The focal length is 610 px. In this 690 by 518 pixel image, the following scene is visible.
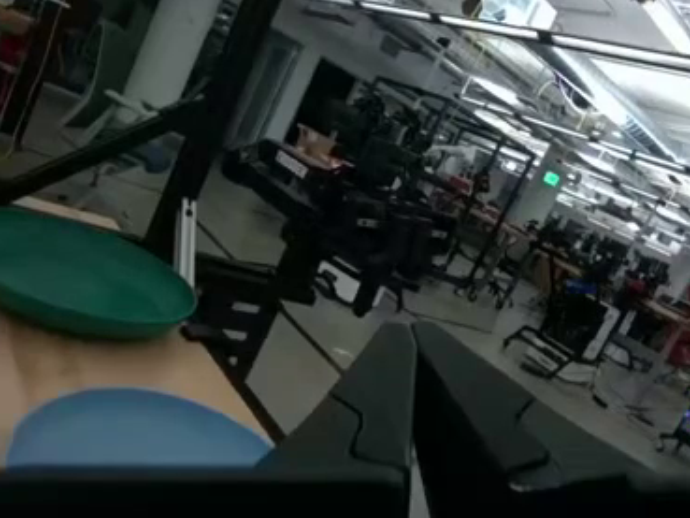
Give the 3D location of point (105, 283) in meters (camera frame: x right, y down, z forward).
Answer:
(-0.276, 0.028, 0.705)

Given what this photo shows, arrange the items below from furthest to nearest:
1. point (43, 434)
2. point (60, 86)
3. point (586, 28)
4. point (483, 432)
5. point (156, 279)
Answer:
point (586, 28) → point (60, 86) → point (156, 279) → point (43, 434) → point (483, 432)

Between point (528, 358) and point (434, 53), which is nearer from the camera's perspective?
point (528, 358)

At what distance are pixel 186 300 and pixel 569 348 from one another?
13.877 ft

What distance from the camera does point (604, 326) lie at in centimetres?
446.7

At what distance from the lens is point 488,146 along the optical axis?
4.919 m

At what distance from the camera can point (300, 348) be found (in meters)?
3.283

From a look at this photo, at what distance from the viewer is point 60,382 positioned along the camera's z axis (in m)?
0.495

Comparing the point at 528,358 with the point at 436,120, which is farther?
the point at 436,120

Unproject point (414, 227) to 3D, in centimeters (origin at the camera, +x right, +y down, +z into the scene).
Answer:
(10.6, -4.9, 91.9)

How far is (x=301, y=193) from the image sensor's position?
100.4cm

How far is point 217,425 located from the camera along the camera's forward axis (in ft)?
1.593

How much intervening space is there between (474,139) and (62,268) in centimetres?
458.2

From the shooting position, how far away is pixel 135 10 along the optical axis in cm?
429.6

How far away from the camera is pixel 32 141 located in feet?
13.368

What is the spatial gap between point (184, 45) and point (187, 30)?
0.111 m

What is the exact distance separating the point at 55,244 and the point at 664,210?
5.025m

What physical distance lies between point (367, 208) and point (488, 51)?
4.606 meters

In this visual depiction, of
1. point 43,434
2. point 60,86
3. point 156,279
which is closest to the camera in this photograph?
point 43,434

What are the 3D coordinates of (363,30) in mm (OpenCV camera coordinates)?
(161, -1936, 5089)

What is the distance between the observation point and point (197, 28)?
4454 millimetres

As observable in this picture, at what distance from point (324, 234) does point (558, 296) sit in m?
3.995
